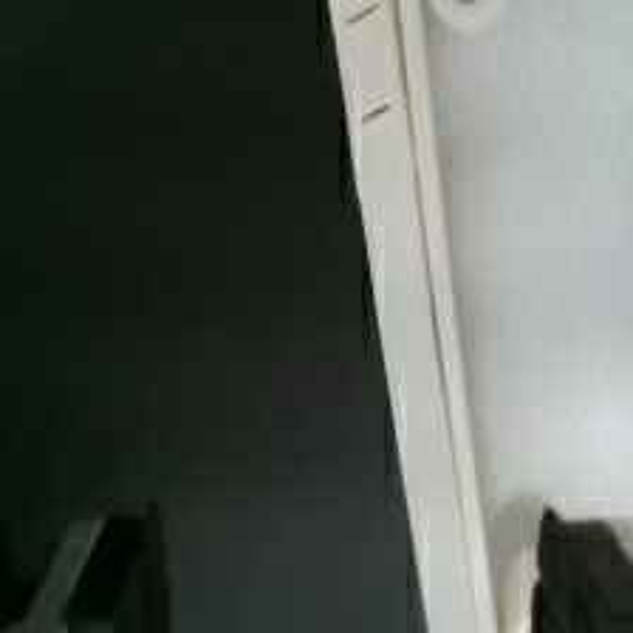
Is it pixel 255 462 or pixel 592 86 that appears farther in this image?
pixel 255 462

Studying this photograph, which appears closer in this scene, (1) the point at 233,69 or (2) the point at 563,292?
(2) the point at 563,292

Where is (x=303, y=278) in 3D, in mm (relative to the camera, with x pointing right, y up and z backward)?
(-8, 9, -213)

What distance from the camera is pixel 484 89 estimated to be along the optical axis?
0.575ft

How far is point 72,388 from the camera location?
26.5 cm

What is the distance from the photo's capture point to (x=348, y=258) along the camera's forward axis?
204 millimetres

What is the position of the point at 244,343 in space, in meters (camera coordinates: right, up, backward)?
(-0.039, -0.009, -0.228)

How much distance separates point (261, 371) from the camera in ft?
0.75

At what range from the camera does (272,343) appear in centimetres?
22.3

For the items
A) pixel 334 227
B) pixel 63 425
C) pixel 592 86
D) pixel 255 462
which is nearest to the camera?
pixel 592 86

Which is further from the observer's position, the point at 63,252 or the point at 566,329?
the point at 63,252

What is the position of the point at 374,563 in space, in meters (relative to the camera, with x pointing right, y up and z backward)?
(0.027, -0.073, -0.230)

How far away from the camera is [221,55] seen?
204mm

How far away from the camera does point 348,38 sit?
0.529 ft

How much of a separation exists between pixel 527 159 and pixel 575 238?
2.6 centimetres

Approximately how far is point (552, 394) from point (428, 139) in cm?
8.5

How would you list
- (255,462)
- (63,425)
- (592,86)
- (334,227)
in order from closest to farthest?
(592,86) → (334,227) → (255,462) → (63,425)

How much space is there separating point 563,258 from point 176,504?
8.30 inches

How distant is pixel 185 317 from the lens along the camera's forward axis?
235mm

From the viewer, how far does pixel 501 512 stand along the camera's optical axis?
0.668ft

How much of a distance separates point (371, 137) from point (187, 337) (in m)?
0.12

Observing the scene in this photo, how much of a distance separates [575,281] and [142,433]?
22.3 cm

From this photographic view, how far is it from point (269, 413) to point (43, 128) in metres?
0.15
